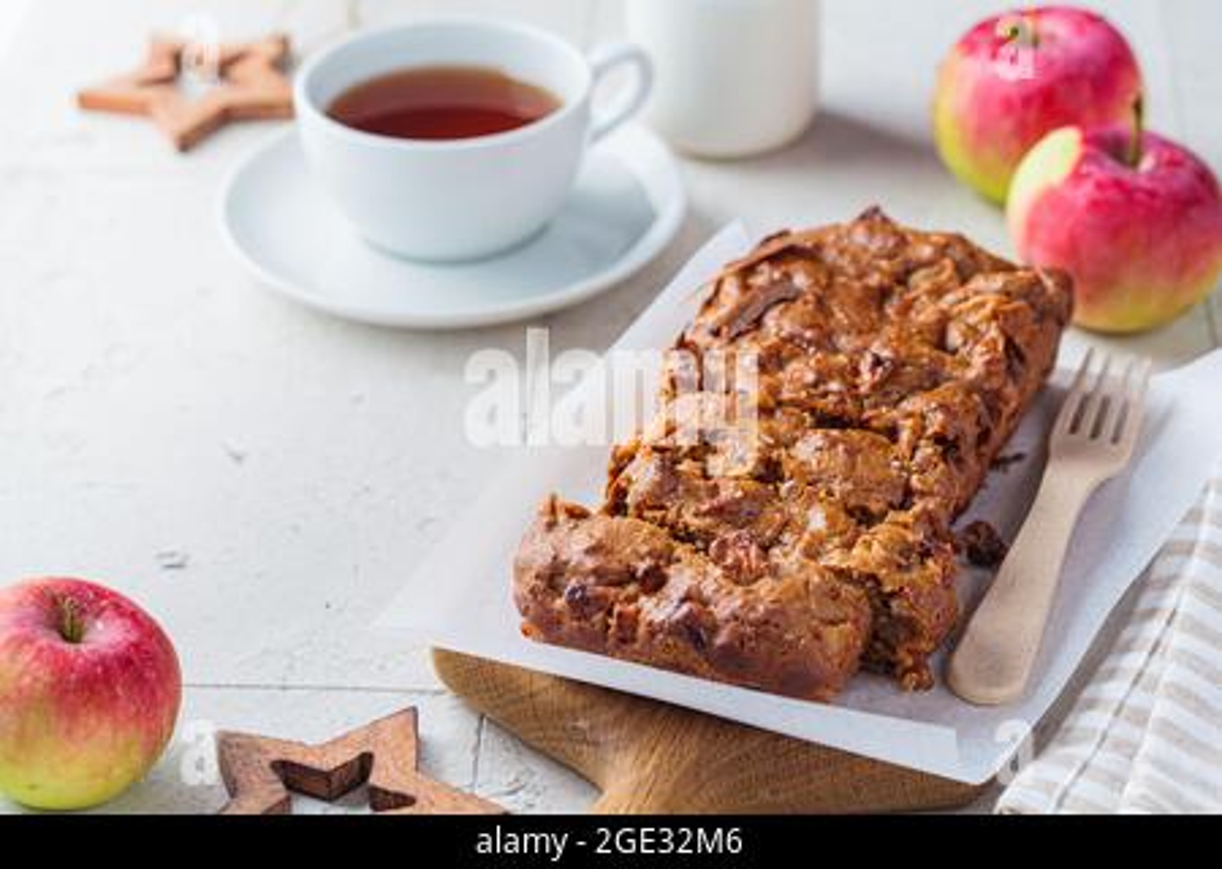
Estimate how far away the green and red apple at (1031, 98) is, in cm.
110.2
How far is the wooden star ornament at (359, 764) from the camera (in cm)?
85.9
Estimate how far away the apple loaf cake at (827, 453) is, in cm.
89.0
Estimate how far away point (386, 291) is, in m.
1.076
